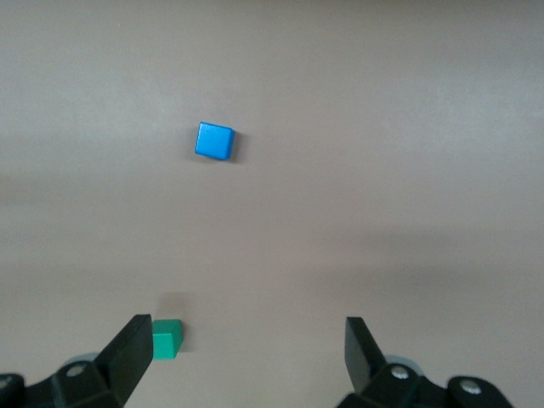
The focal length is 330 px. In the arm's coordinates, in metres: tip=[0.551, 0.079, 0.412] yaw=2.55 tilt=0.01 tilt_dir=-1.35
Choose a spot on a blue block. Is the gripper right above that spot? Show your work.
Blue block: at (214, 140)
Going straight down, the gripper lands at: (267, 213)
Offset right in the image ≈ -0.079 m
Offset up in the image ≈ 0.123 m
Image right, in the arm's axes = (cos(yaw), sin(yaw)) = (cos(2.55), sin(2.55)) = (-0.830, 0.558)
Image up, in the arm's axes = (-sin(yaw), cos(yaw)) = (-0.558, -0.830)
Move = offset right × image right + offset up × image up = -0.079 × (-0.830, 0.558) + 0.123 × (-0.558, -0.830) = (-0.003, -0.146) m
Target = tip + move = (0.551, 0.079) + (-0.003, -0.146) = (0.548, -0.067) m
Distance to move = √((-0.003)² + (-0.146)²) = 0.146 m
Lined up (within 0.02 m)? 0.146 ≥ 0.02, so no
